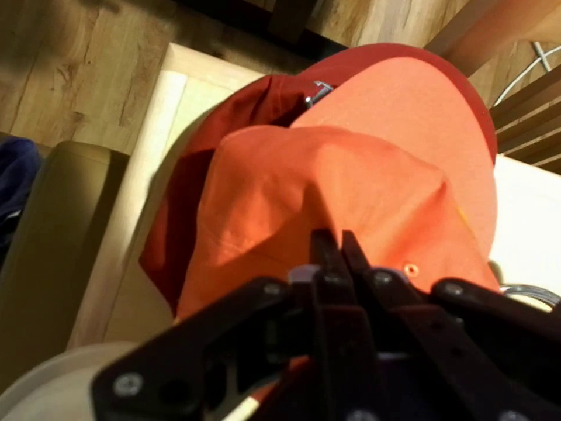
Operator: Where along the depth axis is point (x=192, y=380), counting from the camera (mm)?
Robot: Around 87 millimeters.
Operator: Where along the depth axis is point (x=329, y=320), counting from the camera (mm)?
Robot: Around 100 millimeters.
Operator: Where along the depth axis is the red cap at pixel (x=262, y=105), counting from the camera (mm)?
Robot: Around 274 millimeters.
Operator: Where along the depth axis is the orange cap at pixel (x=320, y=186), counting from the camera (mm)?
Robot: Around 164 millimeters.
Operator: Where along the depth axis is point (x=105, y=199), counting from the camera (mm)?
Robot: Around 380 millimeters.
